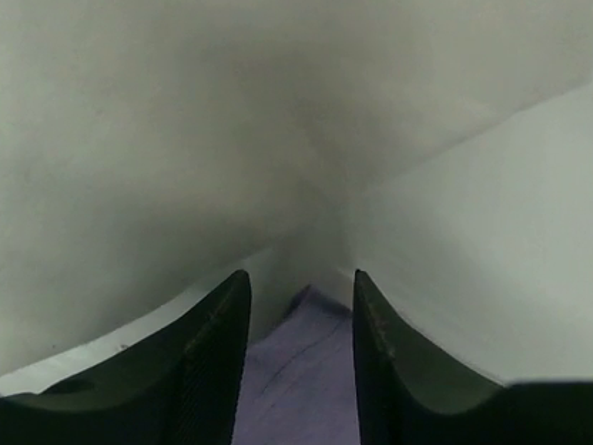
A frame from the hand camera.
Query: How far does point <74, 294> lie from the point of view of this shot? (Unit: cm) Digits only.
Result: 13.8
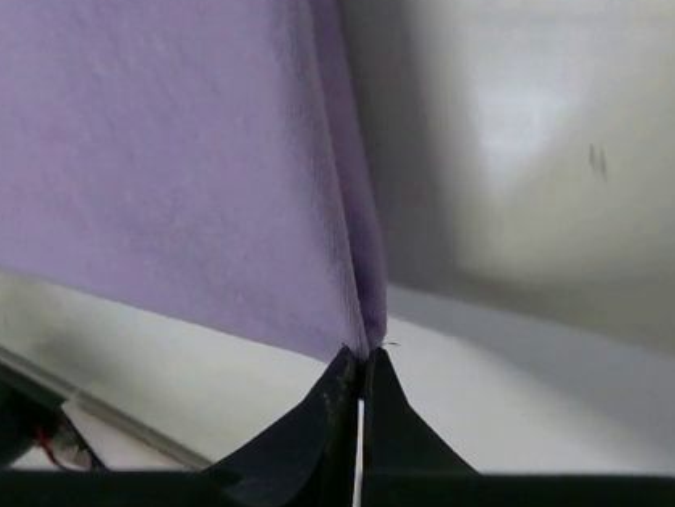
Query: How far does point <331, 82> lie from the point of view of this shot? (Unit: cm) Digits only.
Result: 13.6
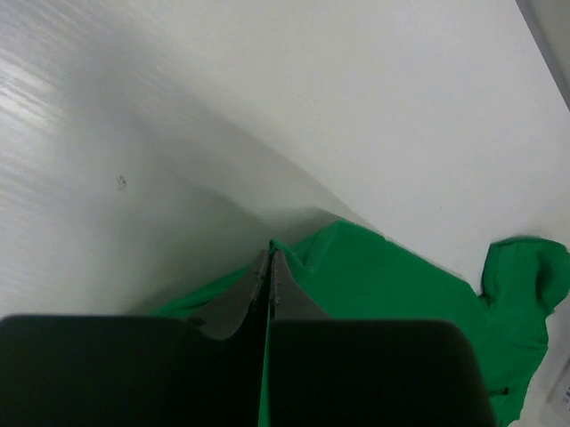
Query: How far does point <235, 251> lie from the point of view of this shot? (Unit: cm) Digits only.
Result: 23.0
